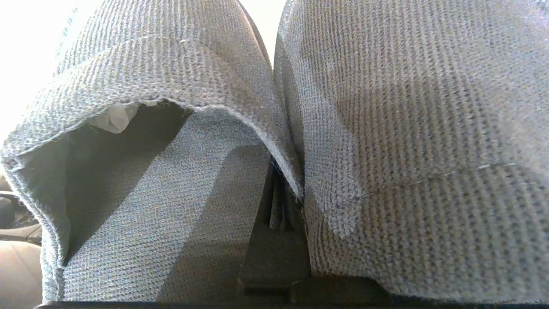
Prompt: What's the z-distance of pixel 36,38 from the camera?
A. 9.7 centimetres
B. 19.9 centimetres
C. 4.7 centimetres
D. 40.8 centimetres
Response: D

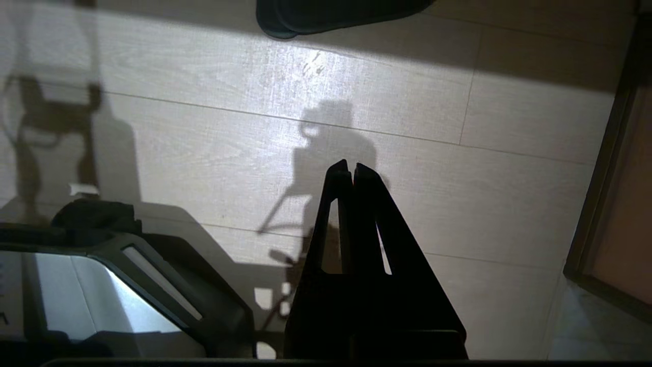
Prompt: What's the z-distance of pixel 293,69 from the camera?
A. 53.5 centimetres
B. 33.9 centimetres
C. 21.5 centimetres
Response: A

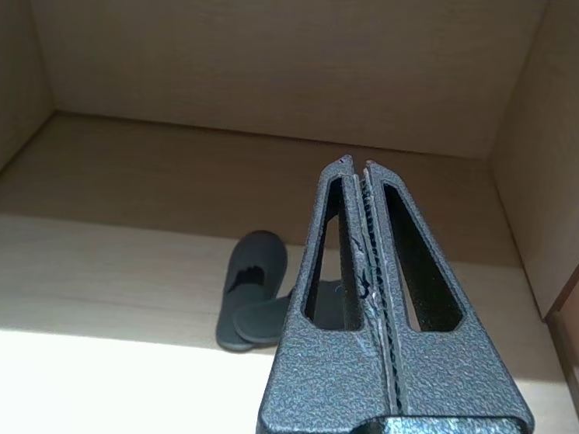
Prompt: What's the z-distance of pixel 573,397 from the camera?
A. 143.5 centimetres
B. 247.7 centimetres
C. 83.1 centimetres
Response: C

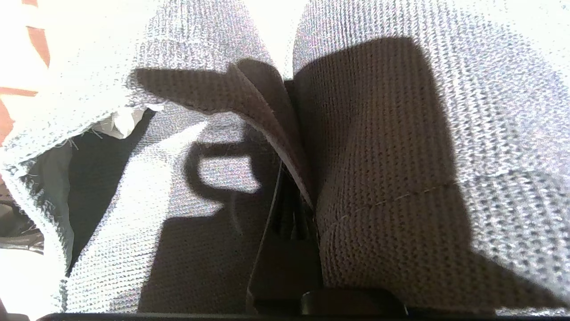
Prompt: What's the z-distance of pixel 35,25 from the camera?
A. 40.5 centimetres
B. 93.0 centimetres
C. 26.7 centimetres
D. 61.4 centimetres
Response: A

